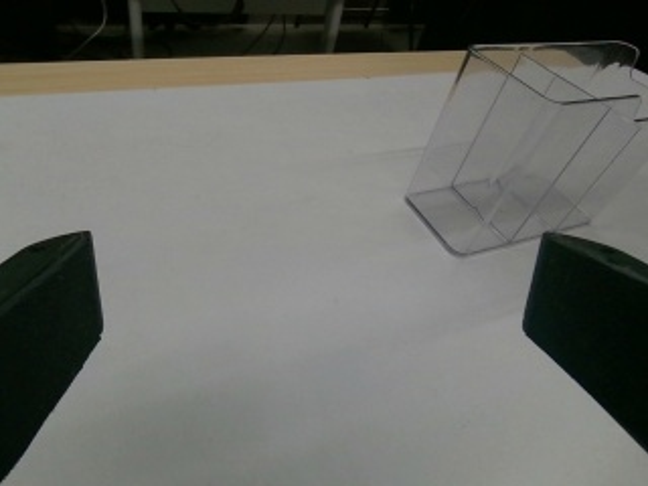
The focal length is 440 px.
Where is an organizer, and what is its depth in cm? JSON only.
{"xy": [535, 152], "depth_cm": 21.1}
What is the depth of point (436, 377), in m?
0.206
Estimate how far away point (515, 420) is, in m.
0.197
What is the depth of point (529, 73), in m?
0.237
